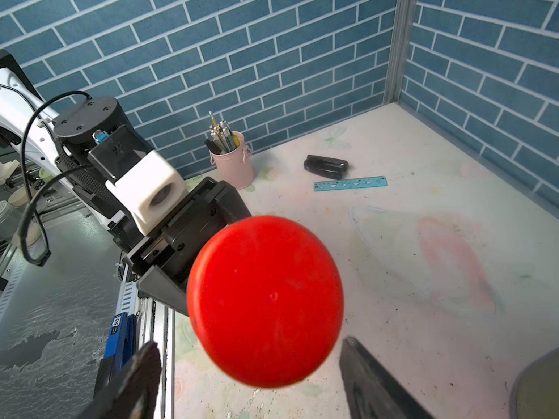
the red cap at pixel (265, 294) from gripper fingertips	2.1 centimeters
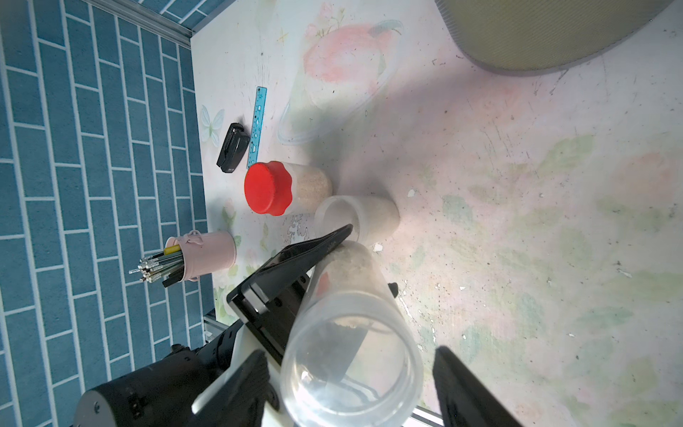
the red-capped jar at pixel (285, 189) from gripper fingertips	25.9 centimeters
